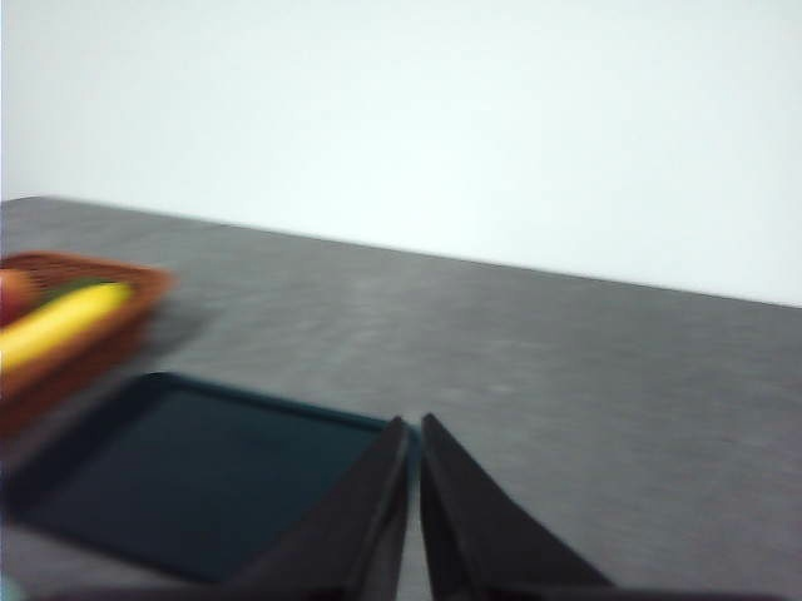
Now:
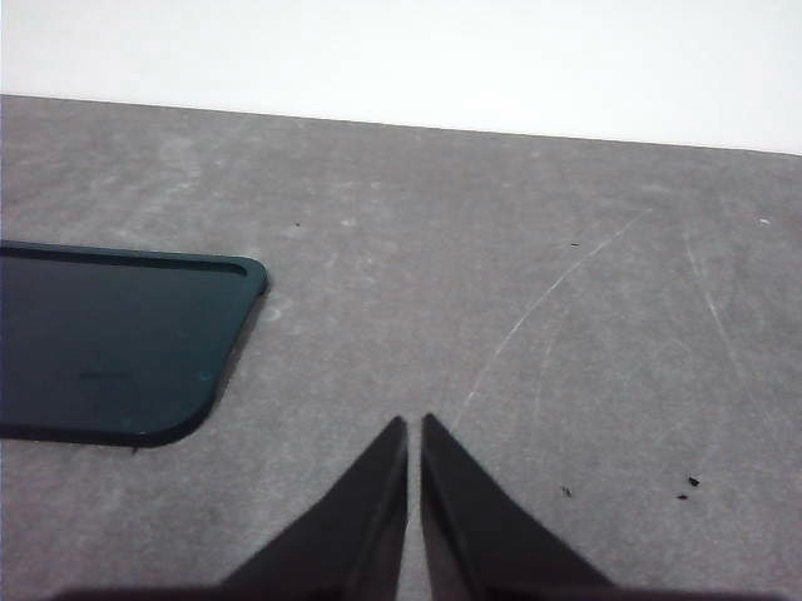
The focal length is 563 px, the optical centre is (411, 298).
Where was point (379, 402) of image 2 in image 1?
out of view
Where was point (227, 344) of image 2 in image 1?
hidden
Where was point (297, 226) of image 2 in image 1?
[458, 390]
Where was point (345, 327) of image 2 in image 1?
hidden
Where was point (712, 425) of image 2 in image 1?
out of view
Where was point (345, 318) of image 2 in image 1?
hidden
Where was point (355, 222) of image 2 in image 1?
[510, 390]
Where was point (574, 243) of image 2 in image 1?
[733, 443]
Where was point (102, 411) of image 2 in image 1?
hidden
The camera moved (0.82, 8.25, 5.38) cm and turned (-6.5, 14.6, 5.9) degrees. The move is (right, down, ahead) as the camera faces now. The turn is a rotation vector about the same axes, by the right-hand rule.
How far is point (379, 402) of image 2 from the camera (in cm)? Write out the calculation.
Match in image 1: out of view, so can't triangulate
Estimated depth ≈ 28.8 cm
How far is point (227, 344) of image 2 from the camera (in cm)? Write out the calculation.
Match in image 1: hidden, so can't triangulate
Estimated depth ≈ 31.0 cm
